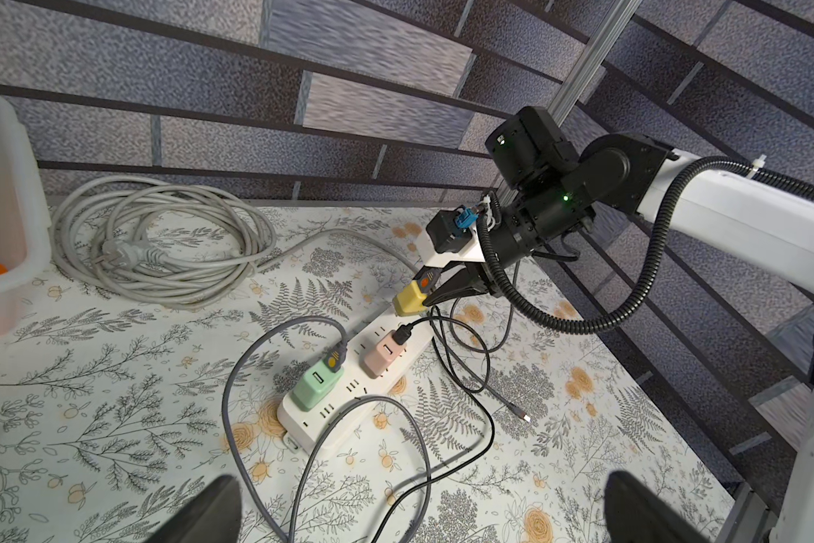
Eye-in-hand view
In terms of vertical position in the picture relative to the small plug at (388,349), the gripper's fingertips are further down.
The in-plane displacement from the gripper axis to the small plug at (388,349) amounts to 1.3in to the left and 6.8in down.
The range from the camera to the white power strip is 15.0in.
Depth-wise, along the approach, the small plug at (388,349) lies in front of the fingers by 11.2in.
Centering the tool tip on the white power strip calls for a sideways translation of 4.6in to the left.
